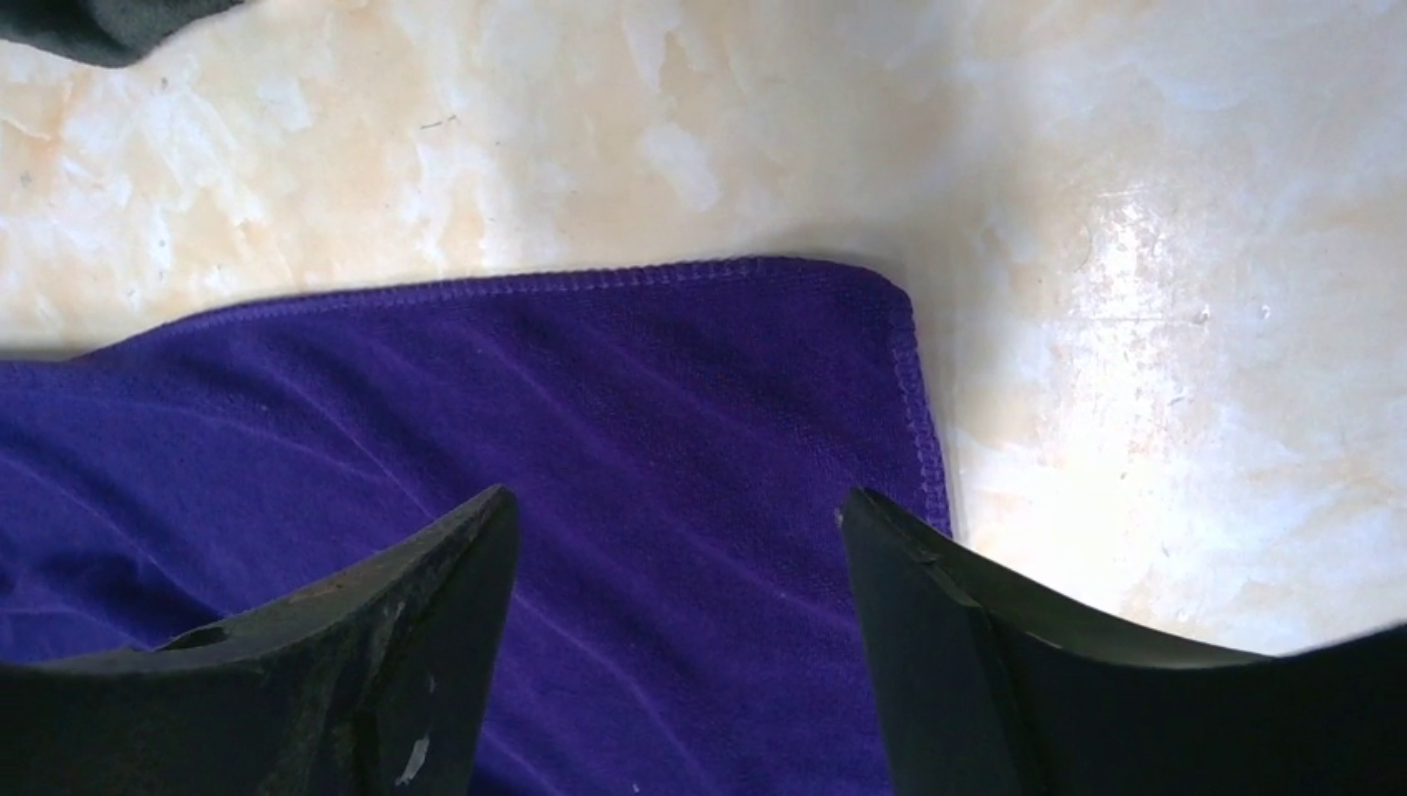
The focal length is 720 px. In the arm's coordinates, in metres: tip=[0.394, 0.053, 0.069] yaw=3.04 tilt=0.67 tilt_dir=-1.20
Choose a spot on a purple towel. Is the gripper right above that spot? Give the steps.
Purple towel: at (681, 398)
Going straight down, the gripper lands at: (753, 427)
Gap right in the image ≈ -0.021 m
Gap up in the image ≈ 0.006 m
Image right, in the arm's axes = (cos(yaw), sin(yaw)) = (cos(3.04), sin(3.04)) = (-0.995, 0.101)
Image up, in the arm's axes = (-sin(yaw), cos(yaw)) = (-0.101, -0.995)
Move = gap right × image right + gap up × image up = -0.021 × (-0.995, 0.101) + 0.006 × (-0.101, -0.995) = (0.020, -0.008) m
Goal = tip + move = (0.394, 0.053) + (0.020, -0.008) = (0.414, 0.045) m
Length of the move = √(0.020² + (-0.008)²) = 0.022 m
Lined up (within 0.02 m)? 0.022 ≥ 0.02, so no
